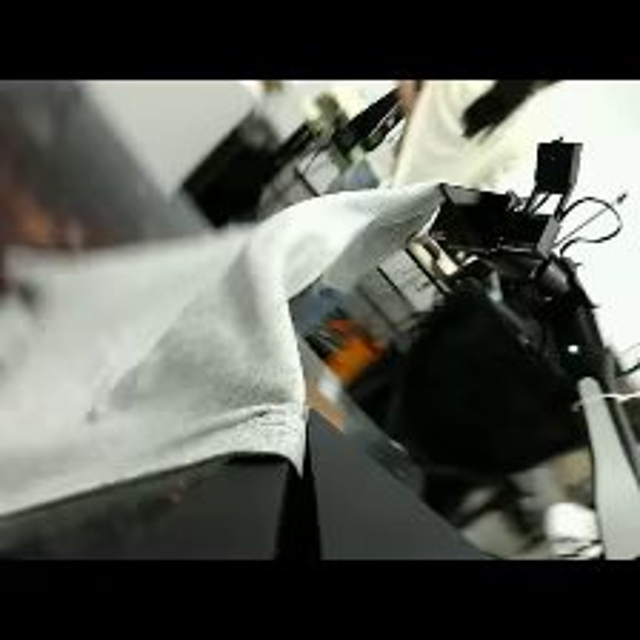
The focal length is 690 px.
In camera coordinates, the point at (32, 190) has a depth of 33 inches.
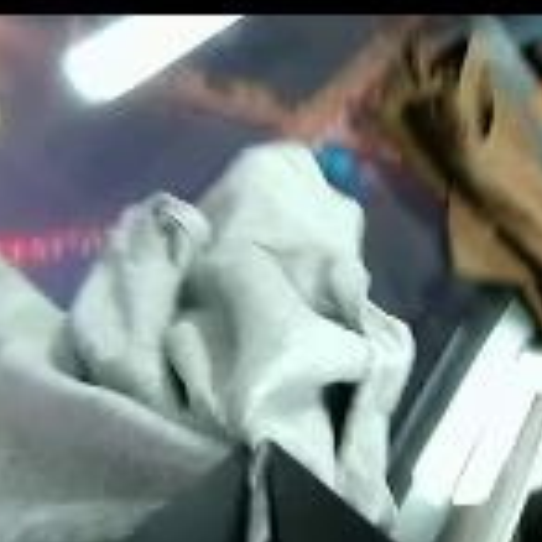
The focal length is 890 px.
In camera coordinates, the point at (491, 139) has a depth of 36 inches.
